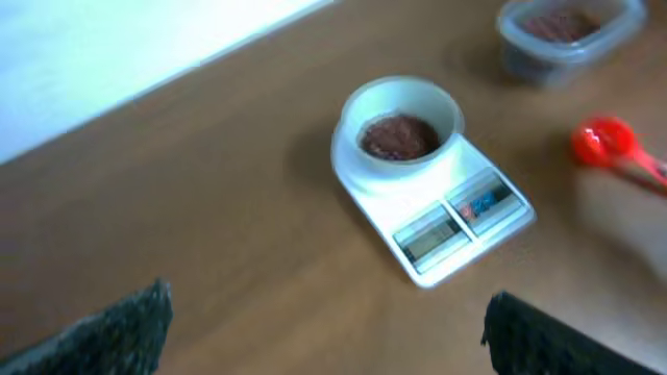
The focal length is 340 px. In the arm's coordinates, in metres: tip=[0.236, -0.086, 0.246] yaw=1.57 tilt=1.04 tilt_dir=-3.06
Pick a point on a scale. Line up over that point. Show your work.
Scale: at (433, 198)
Where the gripper would land: below the picture
Gap right in the picture ≈ 0.077 m
Gap up in the picture ≈ 0.172 m
Picture right, in the arm's axes = (cos(yaw), sin(yaw)) = (cos(1.57), sin(1.57)) = (0.001, 1.000)
Picture up, in the arm's axes = (-sin(yaw), cos(yaw)) = (-1.000, 0.001)
Move = gap right × picture right + gap up × picture up = 0.077 × (0.001, 1.000) + 0.172 × (-1.000, 0.001) = (-0.172, 0.077) m
Goal = tip + move = (0.236, -0.086) + (-0.172, 0.077) = (0.064, -0.009) m
Distance to move = √((-0.172)² + 0.077²) = 0.188 m
Already lined up (within 0.02 m)? 0.188 ≥ 0.02, so no
